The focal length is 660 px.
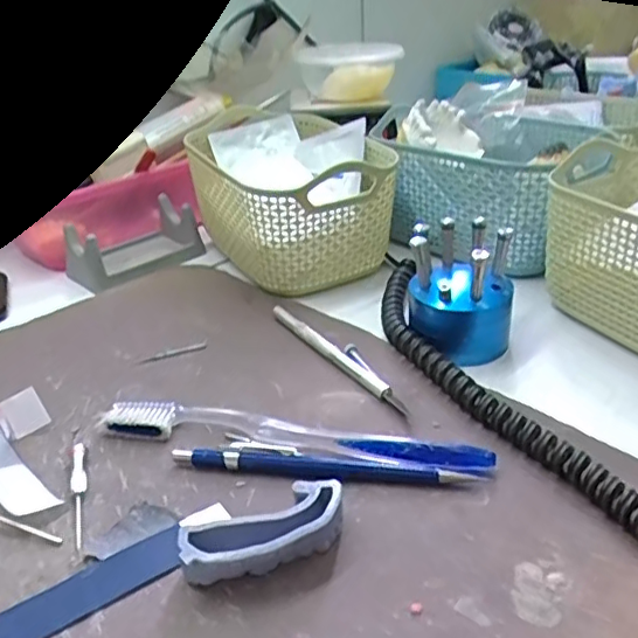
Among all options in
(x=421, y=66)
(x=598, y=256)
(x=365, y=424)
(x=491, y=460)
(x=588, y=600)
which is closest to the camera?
(x=588, y=600)

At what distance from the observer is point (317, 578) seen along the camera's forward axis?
9.80 inches

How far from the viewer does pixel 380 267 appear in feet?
1.589

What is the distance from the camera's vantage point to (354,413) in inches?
13.16

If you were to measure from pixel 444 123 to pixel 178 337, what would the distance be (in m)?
0.284

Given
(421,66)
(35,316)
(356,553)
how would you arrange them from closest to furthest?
(356,553) < (35,316) < (421,66)

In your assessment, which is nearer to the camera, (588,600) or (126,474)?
(588,600)

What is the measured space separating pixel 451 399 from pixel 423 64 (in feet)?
2.793

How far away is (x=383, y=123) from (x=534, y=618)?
1.309ft

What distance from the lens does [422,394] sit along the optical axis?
0.350 metres

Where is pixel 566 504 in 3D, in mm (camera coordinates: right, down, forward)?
(104, 78, 277)

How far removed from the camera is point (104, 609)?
241 millimetres

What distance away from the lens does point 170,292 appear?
462 mm

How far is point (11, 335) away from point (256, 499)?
232 mm

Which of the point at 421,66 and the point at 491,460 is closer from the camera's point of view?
the point at 491,460

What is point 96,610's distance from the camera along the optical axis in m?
0.241

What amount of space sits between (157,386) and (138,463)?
0.064 meters

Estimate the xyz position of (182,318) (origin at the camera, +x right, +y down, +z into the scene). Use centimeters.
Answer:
(-8.9, 0.0, 42.9)

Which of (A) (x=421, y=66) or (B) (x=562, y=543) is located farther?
(A) (x=421, y=66)

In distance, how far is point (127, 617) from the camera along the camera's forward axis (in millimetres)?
238

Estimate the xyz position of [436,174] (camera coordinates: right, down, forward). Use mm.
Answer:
(82, -101, 458)

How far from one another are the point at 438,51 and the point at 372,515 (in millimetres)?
894

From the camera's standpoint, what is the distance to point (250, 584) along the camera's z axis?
9.76 inches
